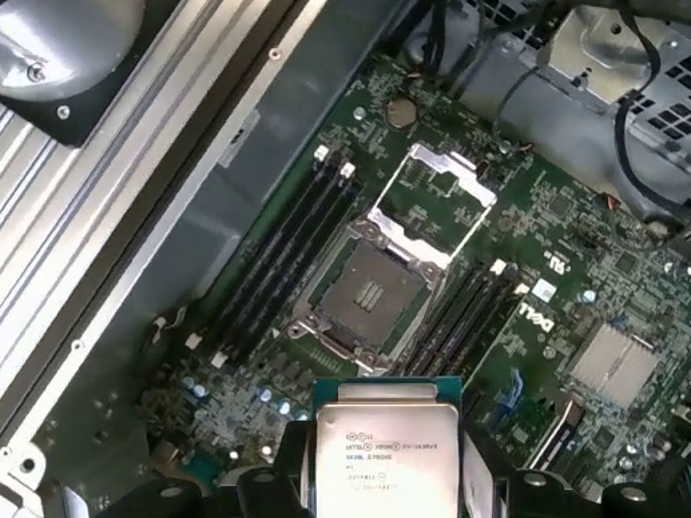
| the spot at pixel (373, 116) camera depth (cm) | 36 |
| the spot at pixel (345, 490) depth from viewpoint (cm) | 15 |
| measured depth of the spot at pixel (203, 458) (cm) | 34 |
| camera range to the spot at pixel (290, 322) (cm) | 35 |
